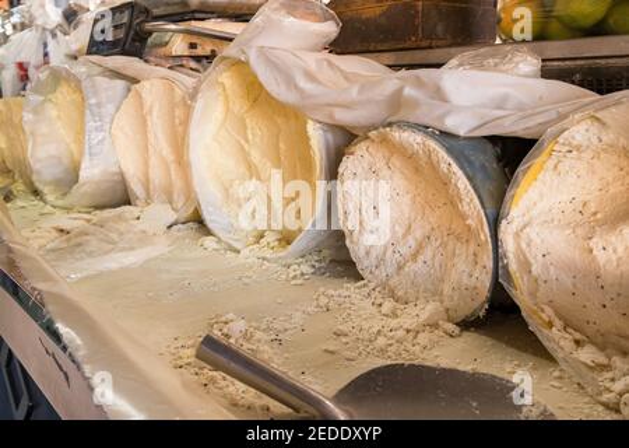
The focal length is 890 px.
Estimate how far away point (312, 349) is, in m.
0.78
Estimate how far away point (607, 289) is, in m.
0.70
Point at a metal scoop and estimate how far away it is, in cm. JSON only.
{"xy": [376, 389], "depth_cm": 68.5}
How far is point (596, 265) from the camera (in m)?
0.71
